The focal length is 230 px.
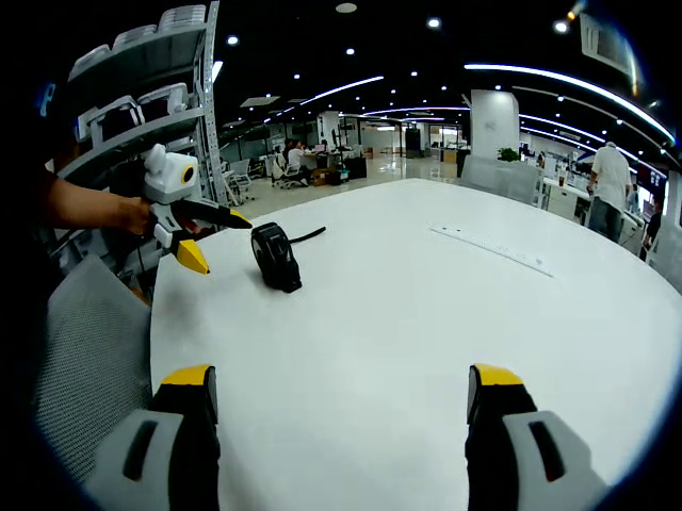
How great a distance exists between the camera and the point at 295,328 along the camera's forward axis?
10.03 inches

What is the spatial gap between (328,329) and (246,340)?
0.327 ft

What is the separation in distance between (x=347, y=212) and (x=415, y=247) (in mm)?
264

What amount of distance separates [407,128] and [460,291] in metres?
6.46

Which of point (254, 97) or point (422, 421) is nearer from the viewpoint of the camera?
point (422, 421)

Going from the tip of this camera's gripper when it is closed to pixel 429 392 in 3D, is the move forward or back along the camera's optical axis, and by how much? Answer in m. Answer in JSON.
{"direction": "forward", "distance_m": 0.044}

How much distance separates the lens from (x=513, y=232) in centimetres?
45.7

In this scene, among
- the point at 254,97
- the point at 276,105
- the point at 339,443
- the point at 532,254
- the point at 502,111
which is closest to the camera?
the point at 339,443

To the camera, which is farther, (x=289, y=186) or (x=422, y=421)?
(x=289, y=186)

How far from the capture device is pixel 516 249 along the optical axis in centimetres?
38.0

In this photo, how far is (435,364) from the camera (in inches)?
7.69

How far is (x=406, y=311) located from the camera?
0.27 metres

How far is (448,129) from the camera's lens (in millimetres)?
5035

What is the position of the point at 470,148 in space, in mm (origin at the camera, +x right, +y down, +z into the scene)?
(3062, -2797, 4367)

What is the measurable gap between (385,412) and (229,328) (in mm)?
211

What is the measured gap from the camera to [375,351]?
0.718ft

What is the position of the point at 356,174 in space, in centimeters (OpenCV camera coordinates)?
(26.8, -206.9, 495.8)

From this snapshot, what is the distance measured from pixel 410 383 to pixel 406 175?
5026mm

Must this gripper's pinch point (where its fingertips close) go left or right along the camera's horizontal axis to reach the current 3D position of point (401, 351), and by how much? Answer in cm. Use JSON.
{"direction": "right", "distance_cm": 5.4}

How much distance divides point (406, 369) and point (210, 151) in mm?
1098

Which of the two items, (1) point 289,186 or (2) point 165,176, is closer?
(2) point 165,176

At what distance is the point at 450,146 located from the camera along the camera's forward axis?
5177 mm

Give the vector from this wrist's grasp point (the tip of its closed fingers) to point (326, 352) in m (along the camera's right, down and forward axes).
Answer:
(-0.023, 0.032, 0.096)

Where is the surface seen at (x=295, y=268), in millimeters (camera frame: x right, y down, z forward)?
(-71, 8, 321)

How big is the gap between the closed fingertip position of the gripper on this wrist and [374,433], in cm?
8.0

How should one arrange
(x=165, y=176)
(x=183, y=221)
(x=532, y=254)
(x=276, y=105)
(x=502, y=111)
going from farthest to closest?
(x=276, y=105) → (x=502, y=111) → (x=532, y=254) → (x=183, y=221) → (x=165, y=176)

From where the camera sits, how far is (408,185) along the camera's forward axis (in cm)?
91.2
